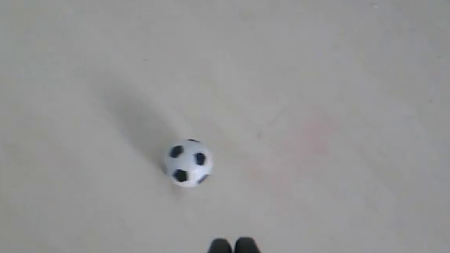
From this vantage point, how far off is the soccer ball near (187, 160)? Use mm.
Roughly 269 mm from the viewpoint.

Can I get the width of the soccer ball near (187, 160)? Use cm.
I'd say 3.3 cm.

